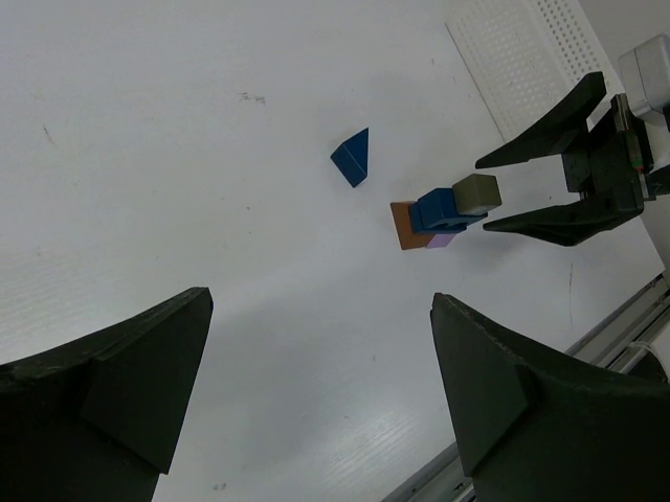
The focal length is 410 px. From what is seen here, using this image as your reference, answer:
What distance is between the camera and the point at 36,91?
1.035 ft

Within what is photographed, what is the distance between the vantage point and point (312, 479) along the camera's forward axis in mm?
330

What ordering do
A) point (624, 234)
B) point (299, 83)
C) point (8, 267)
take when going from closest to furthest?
1. point (8, 267)
2. point (299, 83)
3. point (624, 234)

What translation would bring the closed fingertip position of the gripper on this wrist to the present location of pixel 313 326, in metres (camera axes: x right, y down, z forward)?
(-0.013, 0.047, 0.215)

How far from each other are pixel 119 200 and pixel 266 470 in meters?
0.240

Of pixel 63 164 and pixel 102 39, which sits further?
pixel 102 39

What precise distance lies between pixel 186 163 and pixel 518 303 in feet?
1.285

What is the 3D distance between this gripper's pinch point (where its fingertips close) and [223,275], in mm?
211

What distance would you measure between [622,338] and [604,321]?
0.181 ft

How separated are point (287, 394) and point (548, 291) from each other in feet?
1.170

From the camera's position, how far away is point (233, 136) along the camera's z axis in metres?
0.379

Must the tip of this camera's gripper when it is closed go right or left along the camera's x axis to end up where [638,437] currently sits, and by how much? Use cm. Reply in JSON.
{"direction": "right", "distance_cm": 4.5}

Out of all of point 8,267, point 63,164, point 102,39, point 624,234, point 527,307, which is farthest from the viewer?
point 624,234

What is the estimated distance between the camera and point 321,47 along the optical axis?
0.453 m

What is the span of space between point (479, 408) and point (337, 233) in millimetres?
307

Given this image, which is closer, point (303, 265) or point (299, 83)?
point (303, 265)

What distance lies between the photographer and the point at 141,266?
1.038 feet

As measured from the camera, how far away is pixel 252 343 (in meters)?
0.338

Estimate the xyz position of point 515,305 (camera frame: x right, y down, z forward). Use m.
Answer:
(0.211, 0.060, 0.479)

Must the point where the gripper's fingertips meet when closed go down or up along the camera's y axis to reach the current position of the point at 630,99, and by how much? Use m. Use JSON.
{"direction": "up", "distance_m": 0.110}

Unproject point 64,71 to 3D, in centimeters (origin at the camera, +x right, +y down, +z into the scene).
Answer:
(-21.9, -14.8, 32.8)

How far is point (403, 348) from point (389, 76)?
0.315 metres

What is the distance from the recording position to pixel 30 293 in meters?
0.281

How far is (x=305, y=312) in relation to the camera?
365mm

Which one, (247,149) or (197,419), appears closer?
(197,419)

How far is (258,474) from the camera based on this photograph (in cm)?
31.4

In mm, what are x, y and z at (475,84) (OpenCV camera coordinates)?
(190, -231, 552)
